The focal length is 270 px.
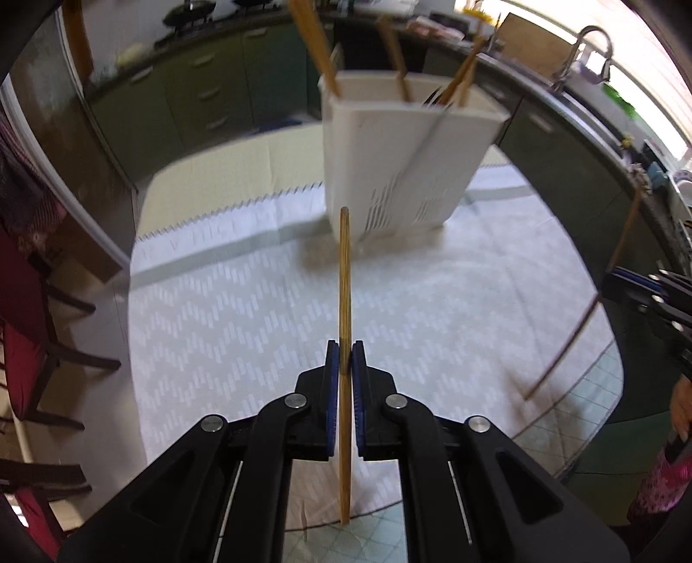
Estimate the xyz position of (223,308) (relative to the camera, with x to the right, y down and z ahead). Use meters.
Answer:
(-0.116, 0.023, 0.238)

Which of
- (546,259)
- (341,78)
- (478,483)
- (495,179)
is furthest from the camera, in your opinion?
(495,179)

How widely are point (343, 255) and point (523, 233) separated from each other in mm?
300

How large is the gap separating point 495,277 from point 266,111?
1.736 metres

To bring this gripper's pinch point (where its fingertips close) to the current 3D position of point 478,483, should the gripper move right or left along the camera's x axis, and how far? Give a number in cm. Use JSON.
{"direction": "right", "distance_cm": 3.5}

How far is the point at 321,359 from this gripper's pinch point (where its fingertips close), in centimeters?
10.0

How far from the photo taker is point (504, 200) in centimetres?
32.7

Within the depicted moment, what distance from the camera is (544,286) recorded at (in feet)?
0.882

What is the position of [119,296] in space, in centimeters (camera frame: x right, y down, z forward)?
(-110.5, 6.0, 96.2)

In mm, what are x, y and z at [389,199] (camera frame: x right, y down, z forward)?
(40, -74, 223)

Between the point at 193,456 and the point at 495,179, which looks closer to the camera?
the point at 193,456

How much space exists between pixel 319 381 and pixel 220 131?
175.6cm

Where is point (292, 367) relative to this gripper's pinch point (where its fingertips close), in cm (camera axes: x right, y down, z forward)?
(-4.4, 3.7, 8.9)

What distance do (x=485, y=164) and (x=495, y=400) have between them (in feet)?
1.164

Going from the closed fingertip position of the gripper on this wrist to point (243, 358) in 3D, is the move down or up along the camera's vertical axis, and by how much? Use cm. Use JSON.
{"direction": "down", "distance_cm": 3.1}

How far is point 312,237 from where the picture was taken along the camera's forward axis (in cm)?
27.7

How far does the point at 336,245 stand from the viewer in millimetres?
275

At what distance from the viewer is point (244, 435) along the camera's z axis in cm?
7.0

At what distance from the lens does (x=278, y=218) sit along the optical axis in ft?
0.942

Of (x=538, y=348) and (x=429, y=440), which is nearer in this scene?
(x=429, y=440)

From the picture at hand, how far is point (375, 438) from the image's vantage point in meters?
0.068

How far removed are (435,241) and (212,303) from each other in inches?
9.69

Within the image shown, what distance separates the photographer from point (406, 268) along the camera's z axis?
267mm

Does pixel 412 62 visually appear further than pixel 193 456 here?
Yes

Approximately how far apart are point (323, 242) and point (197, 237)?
149 millimetres

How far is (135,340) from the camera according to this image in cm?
21.5

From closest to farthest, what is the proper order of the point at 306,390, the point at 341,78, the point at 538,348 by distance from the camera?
the point at 306,390, the point at 341,78, the point at 538,348
